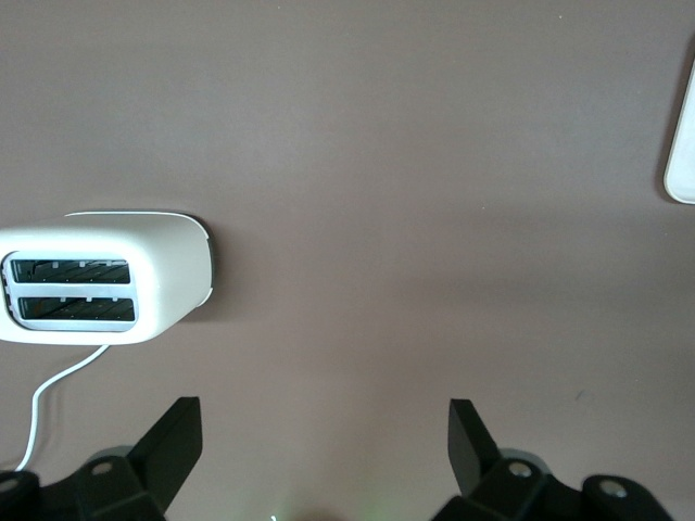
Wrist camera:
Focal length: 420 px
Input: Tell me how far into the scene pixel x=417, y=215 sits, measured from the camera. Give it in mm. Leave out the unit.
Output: 568
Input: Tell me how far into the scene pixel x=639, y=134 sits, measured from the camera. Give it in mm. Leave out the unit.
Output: 533
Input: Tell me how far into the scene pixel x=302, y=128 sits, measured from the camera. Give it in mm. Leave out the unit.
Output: 549
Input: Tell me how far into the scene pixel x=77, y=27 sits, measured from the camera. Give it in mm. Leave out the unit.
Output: 532
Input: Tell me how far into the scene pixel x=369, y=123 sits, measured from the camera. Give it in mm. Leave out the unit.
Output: 544
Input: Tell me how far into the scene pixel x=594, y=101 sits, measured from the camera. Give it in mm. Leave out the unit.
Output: 527
